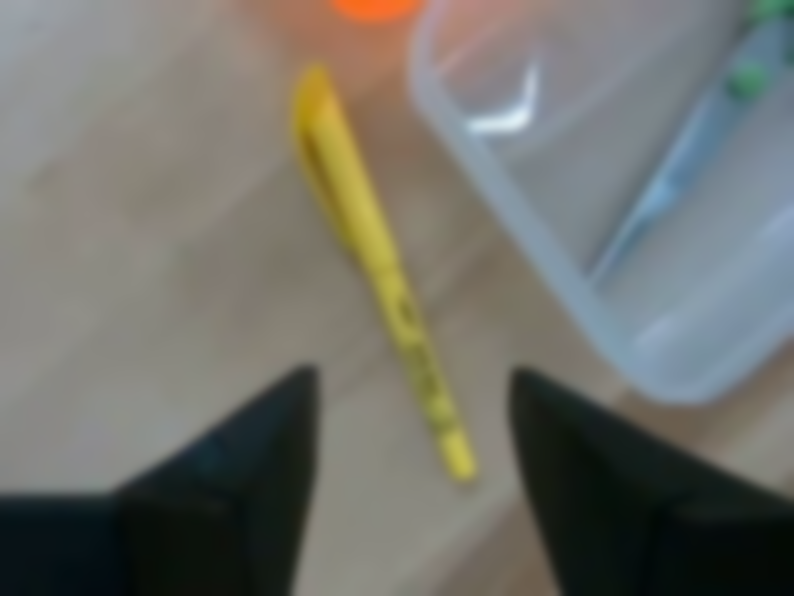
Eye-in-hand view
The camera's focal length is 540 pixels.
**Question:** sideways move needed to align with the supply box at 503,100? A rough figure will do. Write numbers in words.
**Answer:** thirty-one millimetres right

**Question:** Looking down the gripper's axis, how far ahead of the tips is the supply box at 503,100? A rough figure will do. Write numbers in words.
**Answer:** eighty-four millimetres

